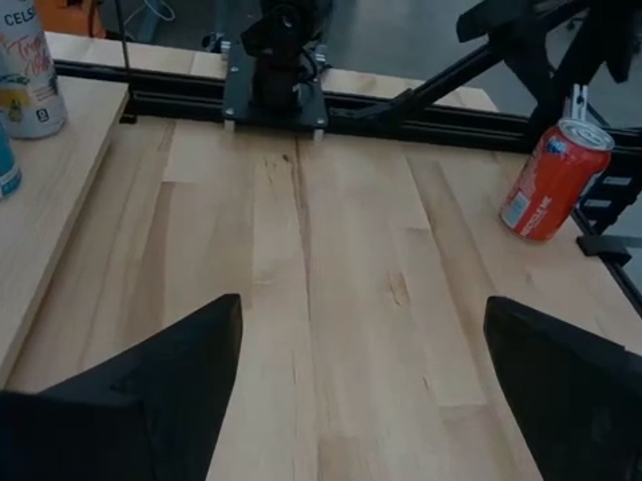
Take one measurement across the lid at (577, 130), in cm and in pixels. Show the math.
Actual span ≈ 5.3 cm
Edge pixels: (559, 121), (611, 148)
Span in the image = √((611 − 559)² + (148 − 121)²) = 59 px
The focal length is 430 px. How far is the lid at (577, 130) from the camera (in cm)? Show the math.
Depth = focal length × actual span ÷ span in the image = 430 × 5.3 ÷ 59 = 38.6 cm
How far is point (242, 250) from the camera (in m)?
0.392
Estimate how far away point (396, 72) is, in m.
2.659
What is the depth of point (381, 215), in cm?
46.0
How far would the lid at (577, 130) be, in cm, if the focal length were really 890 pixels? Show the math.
Depth = focal length × actual span ÷ span in the image = 890 × 5.3 ÷ 59 = 79.9 cm
